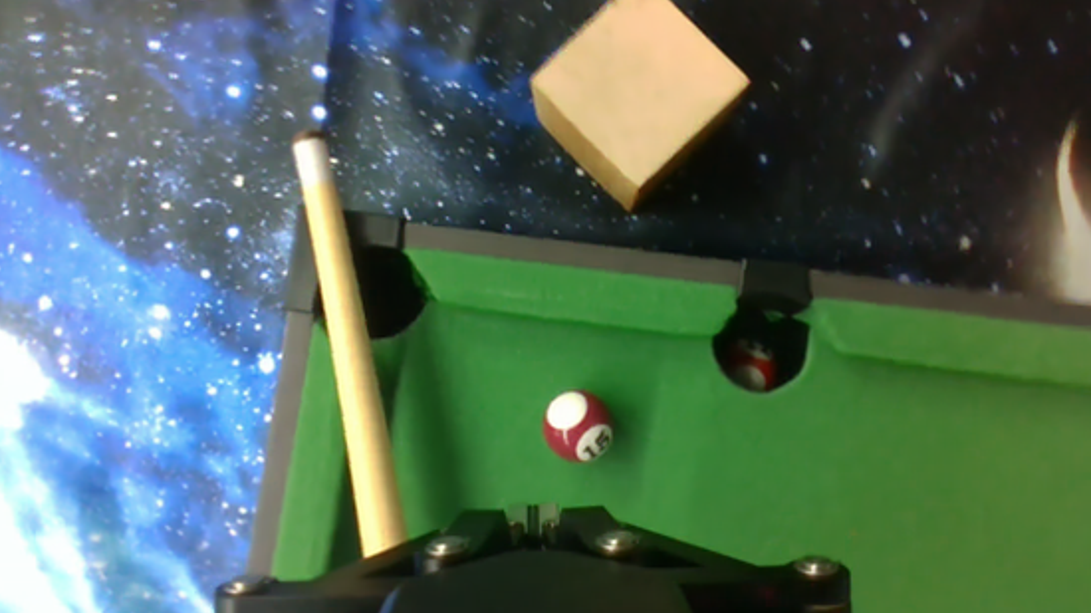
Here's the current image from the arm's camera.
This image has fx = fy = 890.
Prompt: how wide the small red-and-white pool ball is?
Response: roughly 0.022 m

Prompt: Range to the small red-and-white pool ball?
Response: 0.301 m.

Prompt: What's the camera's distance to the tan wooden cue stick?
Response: The tan wooden cue stick sits about 0.299 m away.

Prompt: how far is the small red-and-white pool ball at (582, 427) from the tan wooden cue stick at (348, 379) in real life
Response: My estimate is 0.080 m.

